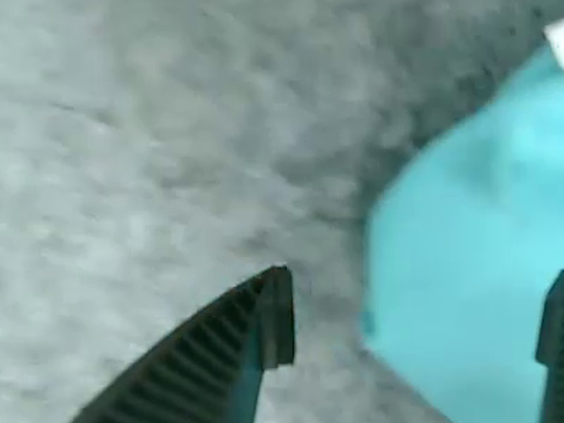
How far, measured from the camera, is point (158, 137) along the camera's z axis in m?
0.185

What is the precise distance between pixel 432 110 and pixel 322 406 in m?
0.101

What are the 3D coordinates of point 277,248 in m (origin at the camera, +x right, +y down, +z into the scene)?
(-0.001, 0.011, 0.191)

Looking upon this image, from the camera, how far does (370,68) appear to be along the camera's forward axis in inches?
6.71

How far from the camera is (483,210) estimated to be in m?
0.153

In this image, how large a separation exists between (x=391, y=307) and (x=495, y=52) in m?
0.074

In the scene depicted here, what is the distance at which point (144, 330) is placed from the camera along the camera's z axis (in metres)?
0.206

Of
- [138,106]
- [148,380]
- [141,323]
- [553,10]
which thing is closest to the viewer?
[148,380]

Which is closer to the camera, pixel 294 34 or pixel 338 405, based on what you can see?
pixel 294 34

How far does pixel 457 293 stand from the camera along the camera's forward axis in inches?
6.48

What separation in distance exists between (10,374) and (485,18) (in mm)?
184

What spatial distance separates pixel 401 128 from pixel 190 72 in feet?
0.200

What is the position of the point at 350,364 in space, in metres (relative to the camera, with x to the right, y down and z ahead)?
(0.022, 0.048, 0.201)

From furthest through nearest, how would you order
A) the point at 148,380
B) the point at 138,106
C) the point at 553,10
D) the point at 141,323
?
the point at 141,323
the point at 138,106
the point at 553,10
the point at 148,380

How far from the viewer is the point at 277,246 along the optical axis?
0.191 m

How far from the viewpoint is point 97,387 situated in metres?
0.215

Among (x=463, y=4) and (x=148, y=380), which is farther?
(x=463, y=4)

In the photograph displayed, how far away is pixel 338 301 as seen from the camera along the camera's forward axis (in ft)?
0.637

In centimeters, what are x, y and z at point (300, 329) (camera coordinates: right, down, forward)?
(0.6, 3.7, 19.9)

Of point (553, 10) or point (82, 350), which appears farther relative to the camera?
point (82, 350)

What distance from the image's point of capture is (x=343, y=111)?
0.175m

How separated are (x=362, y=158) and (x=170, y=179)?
5.6 centimetres

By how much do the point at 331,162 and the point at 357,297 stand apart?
4.3 cm
